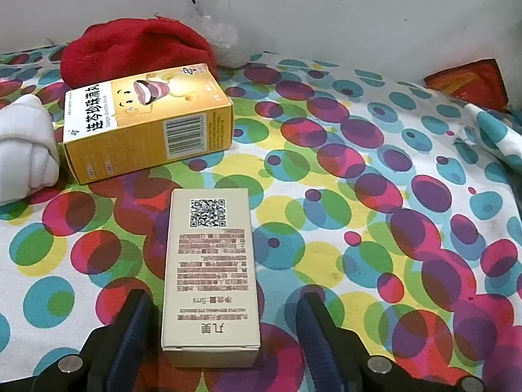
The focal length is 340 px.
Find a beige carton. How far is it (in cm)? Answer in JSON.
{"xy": [211, 275], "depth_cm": 10.1}
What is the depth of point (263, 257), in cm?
13.9
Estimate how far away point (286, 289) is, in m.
0.13
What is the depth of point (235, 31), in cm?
22.9
